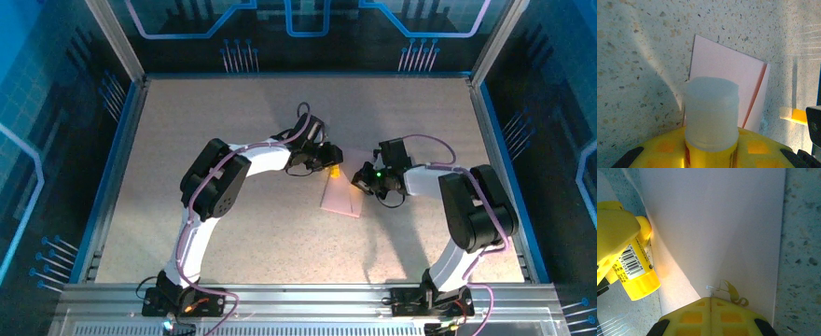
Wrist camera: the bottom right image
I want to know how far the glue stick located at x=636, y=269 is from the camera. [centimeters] 9.9 centimeters
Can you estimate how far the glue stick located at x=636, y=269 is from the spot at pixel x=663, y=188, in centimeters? 6.2 centimeters
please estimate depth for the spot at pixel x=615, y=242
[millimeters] 80 millimeters
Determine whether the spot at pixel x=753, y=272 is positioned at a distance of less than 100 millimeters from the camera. yes
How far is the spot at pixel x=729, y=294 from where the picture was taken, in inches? 3.3 inches
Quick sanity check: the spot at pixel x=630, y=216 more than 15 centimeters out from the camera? no
